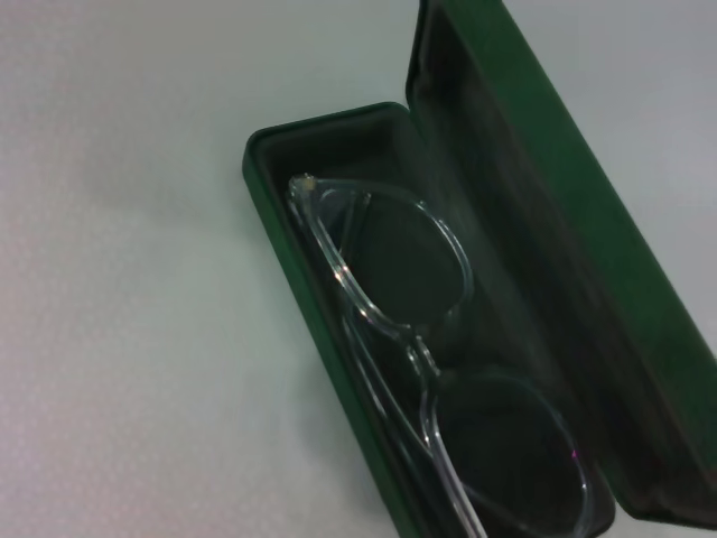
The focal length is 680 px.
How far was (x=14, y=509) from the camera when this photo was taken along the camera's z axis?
0.598 feet

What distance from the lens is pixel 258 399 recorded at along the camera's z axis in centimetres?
21.0

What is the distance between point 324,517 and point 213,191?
0.367ft

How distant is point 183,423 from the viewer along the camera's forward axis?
202mm

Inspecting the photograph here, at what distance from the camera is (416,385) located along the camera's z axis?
20.7cm

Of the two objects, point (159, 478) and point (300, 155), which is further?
point (300, 155)

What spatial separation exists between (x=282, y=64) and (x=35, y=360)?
0.137 m

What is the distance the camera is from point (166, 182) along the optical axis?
22.9cm

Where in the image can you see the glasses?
(387, 275)

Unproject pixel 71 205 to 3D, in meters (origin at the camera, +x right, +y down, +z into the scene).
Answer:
(-0.094, -0.021, 0.217)

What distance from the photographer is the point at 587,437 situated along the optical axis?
216mm

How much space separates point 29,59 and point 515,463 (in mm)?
209

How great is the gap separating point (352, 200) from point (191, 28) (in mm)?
93

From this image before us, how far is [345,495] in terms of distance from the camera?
0.679 ft

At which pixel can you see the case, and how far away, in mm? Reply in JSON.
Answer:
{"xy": [527, 158], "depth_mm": 179}

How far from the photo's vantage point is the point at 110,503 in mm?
189

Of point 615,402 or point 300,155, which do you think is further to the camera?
point 300,155

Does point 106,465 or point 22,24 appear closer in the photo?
point 106,465

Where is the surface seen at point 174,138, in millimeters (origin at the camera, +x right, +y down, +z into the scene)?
(-66, -46, 236)
